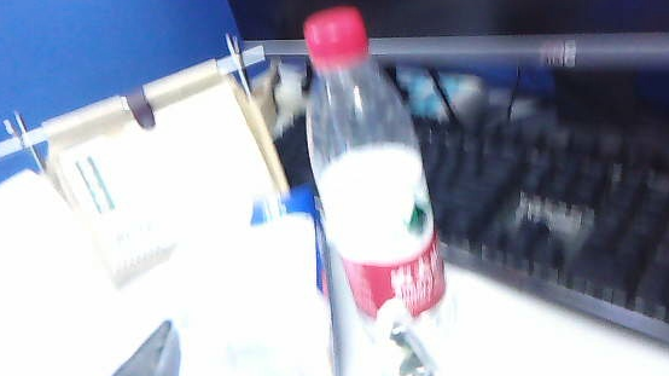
Operator: How far would my fingertips travel in a straight line to get to the red-capped bottle seen at x=366, y=175 in cm? Answer in JSON.
Robot: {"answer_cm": 20.3}
Operator: Would lining up on the keyboard seen at x=565, y=217 mean heading right? Answer in JSON.
Robot: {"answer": true}
Operator: How far in front of the tool tip does the keyboard seen at x=565, y=217 sit along the tool axis, ignoring sideways offset in cm? Answer in JSON.
Robot: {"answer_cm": 23.2}
